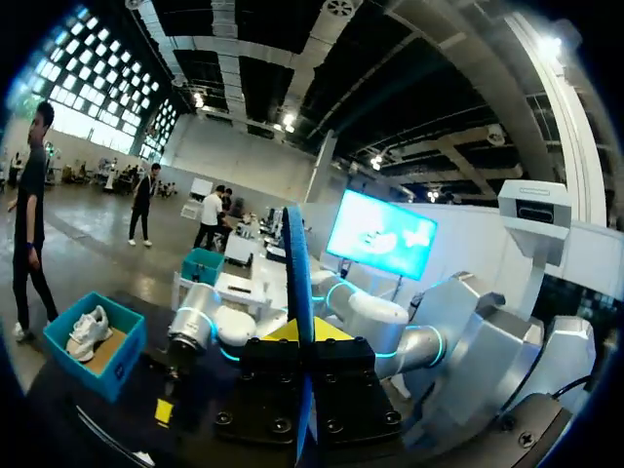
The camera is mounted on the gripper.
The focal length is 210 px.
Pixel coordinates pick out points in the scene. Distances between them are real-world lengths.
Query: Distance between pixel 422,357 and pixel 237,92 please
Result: 701 cm
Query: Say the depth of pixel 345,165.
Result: 739 cm
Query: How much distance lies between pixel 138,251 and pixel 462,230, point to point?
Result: 548 cm
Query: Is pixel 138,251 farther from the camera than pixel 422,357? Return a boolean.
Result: true
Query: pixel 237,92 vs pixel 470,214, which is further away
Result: pixel 237,92
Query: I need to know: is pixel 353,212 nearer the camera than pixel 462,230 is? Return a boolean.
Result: true
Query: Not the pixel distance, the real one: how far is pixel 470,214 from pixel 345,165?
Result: 571 cm
